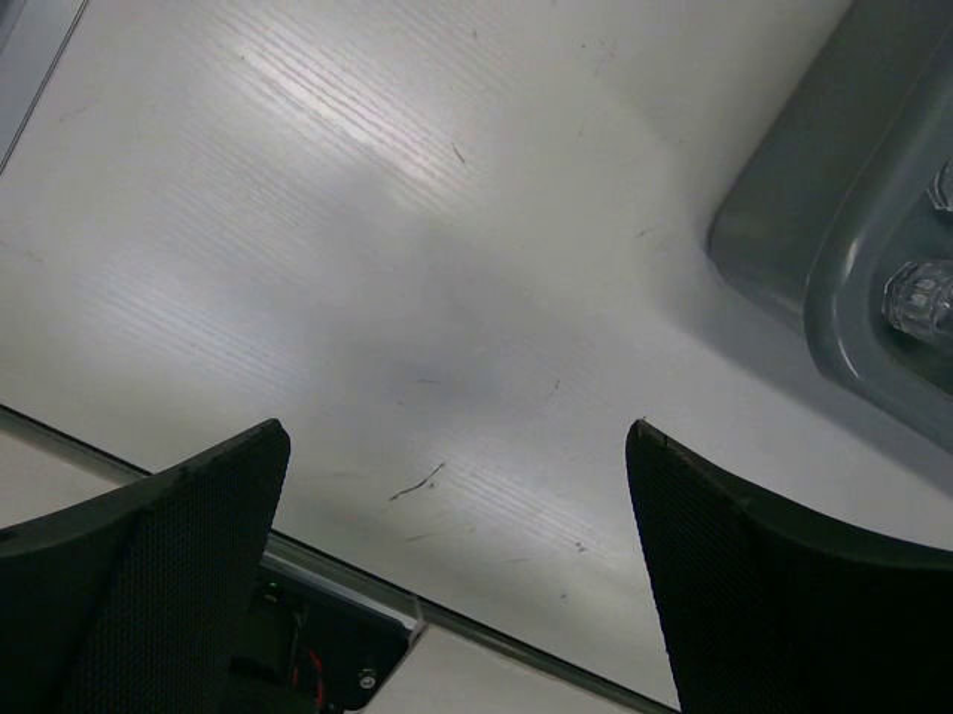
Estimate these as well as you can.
Forward gap along the tool axis between gripper tips and the metal strip at (x=300, y=561)? Round it. Answer in a sentence.

Counting only the direction the gripper points, the metal strip at (x=300, y=561) is ahead of the jaw tips by 5 cm.

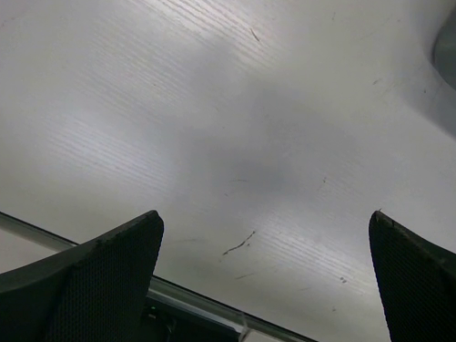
Forward gap along the tool axis between gripper tips and the metal strip at (x=179, y=297)? Round it. Answer in a sentence.

Counting only the direction the gripper points, the metal strip at (x=179, y=297) is ahead of the jaw tips by 5 cm.

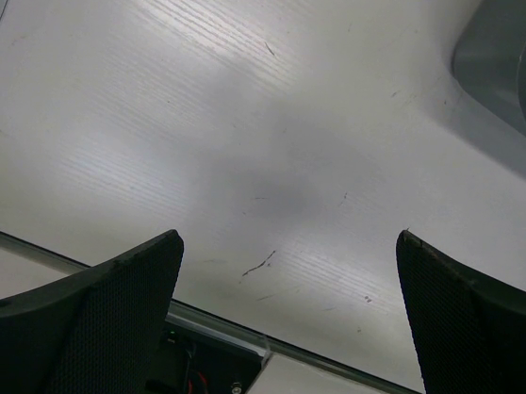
Forward gap along the tool axis between gripper tips and the metal strip at (x=195, y=320)? Round it. Answer in a sentence.

Counting only the direction the gripper points, the metal strip at (x=195, y=320) is ahead of the jaw tips by 5 cm.

